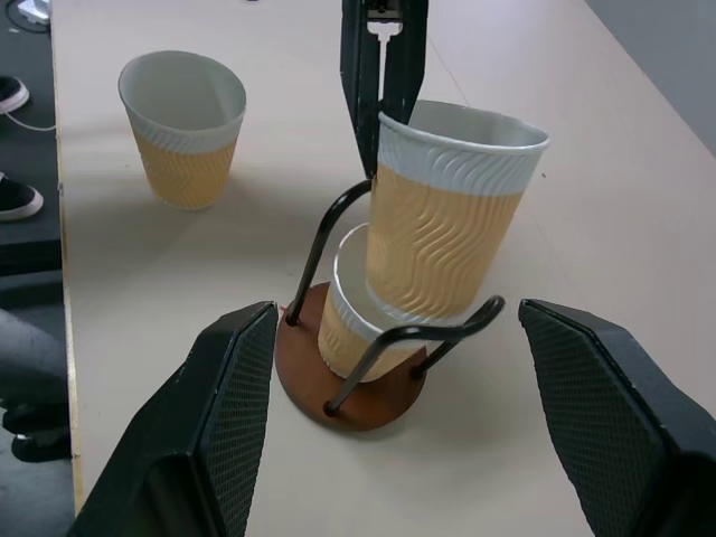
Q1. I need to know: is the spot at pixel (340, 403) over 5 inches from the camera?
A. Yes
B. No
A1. A

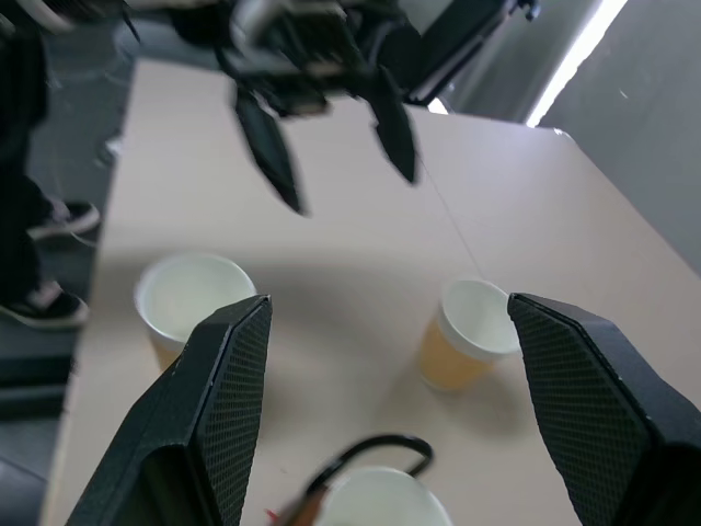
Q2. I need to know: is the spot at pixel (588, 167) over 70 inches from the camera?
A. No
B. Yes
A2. A

